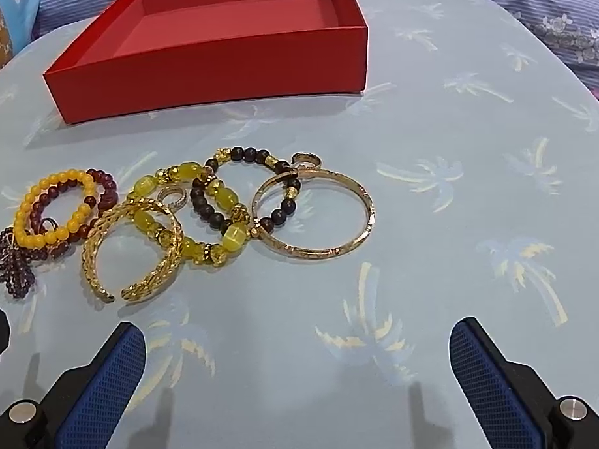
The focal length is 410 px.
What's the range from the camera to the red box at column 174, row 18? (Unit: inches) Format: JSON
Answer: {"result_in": 16.2}
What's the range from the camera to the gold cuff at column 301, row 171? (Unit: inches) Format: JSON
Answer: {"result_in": 8.8}
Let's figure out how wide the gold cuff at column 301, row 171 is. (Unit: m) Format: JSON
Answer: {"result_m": 0.065}
